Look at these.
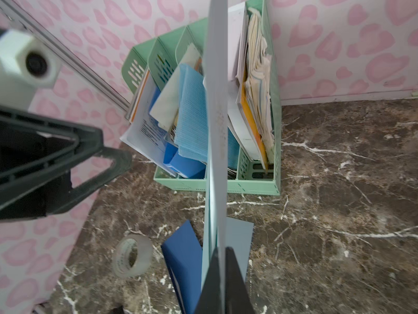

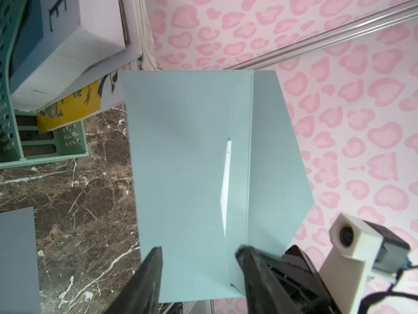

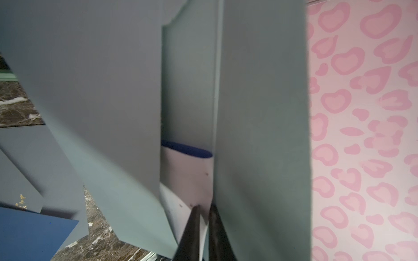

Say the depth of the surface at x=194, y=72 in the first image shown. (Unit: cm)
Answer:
32.1 centimetres
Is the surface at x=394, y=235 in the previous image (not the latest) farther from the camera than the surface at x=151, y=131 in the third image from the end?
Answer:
No
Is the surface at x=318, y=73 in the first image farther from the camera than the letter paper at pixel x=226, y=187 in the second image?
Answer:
Yes
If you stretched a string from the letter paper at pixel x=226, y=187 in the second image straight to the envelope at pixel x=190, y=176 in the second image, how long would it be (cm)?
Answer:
3.4 centimetres
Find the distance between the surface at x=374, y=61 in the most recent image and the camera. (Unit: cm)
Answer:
41.3 centimetres
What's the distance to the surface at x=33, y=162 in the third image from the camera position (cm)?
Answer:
22.7 centimetres
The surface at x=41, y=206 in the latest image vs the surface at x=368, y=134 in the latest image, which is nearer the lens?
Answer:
The surface at x=41, y=206 in the latest image
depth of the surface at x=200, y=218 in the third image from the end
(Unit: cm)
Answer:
48.4 centimetres
